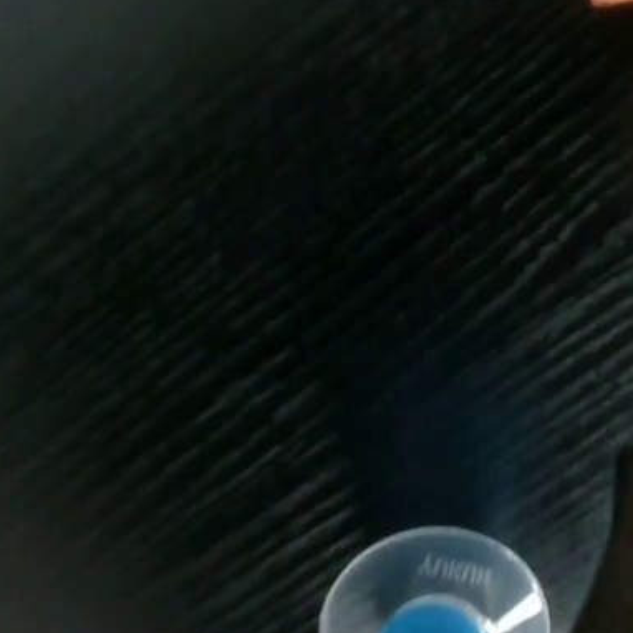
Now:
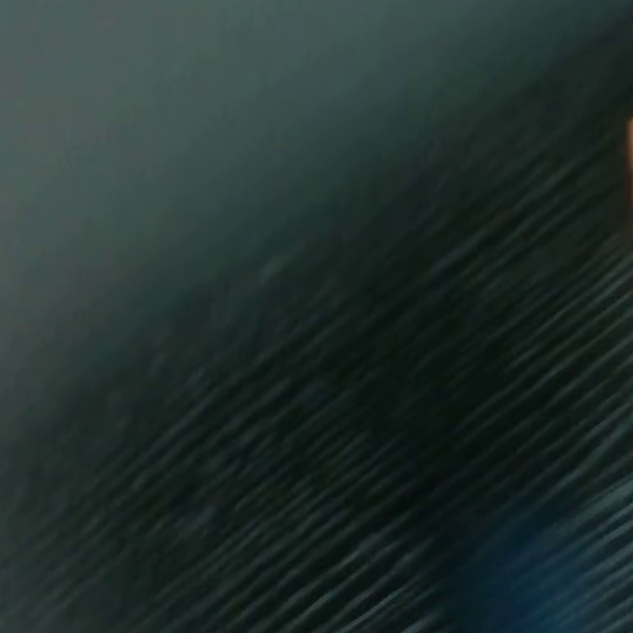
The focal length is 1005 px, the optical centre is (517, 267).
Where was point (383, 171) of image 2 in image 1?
out of view
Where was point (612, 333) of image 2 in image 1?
[541, 119]
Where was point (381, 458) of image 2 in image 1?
[246, 289]
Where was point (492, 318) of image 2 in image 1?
[382, 102]
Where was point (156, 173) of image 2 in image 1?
out of view
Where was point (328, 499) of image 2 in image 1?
[180, 343]
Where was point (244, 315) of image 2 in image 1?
[41, 105]
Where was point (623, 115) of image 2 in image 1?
out of view
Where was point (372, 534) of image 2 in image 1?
[240, 384]
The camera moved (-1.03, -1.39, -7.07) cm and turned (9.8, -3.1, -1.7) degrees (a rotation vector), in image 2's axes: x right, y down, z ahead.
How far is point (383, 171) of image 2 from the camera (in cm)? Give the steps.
Same point in image 1: out of view, so can't triangulate
Estimated depth ≈ 30.2 cm
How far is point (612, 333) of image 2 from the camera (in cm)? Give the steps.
Same point in image 1: (541, 119)
Lens distortion: small
Corrected for the turn = (541, 119) rotated by (-9.8, 3.1, 1.7) degrees = (597, 293)
Shift in y = 293 - 333 = -40 px
Pixels from centre = 293 - 267 = 26 px
Depth = (focal length × move down - pixels from centre × move ahead) / shift = (1005 × (-1.39) - 26 × (-7.07)) / (-40) = (-1396.95 - (-183.82)) / (-40) = -1213.13 / (-40) = 30.3 cm
